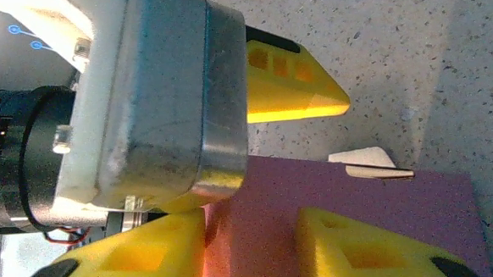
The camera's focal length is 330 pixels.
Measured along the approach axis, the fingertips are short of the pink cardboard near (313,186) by 1 centimeter.
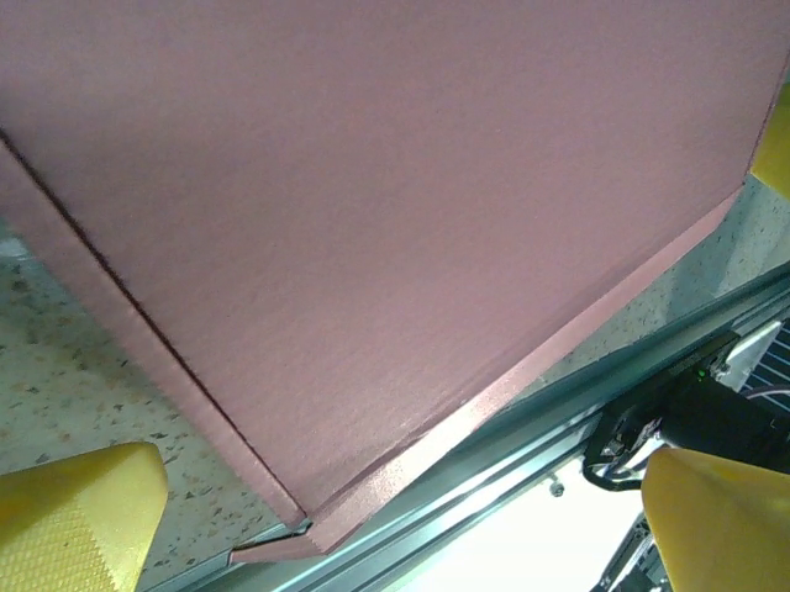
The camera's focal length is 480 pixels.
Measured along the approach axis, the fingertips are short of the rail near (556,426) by 15 centimeters.
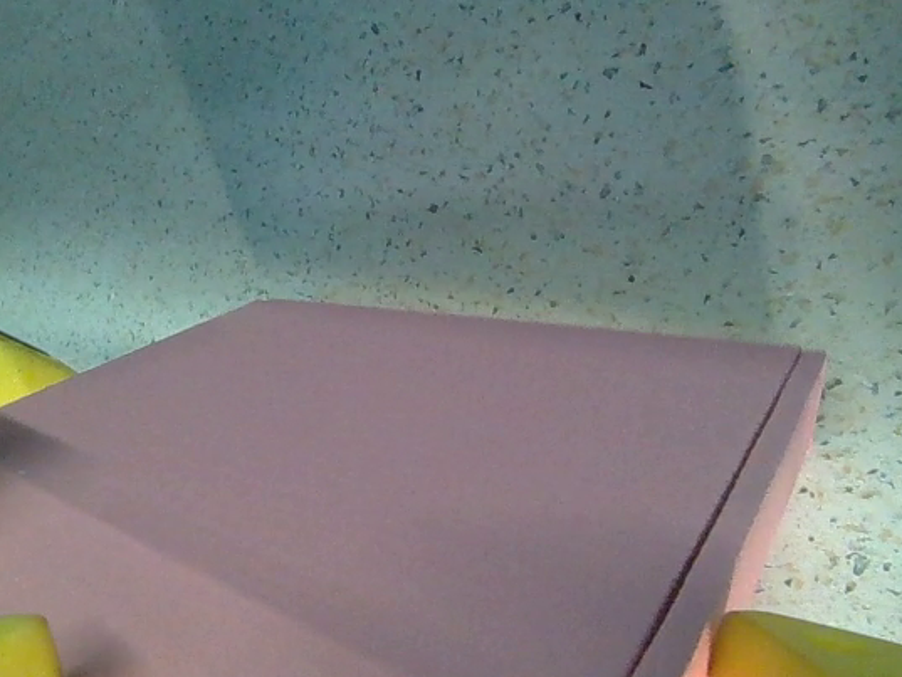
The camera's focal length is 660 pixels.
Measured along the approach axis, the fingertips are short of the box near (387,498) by 5 centimeters.
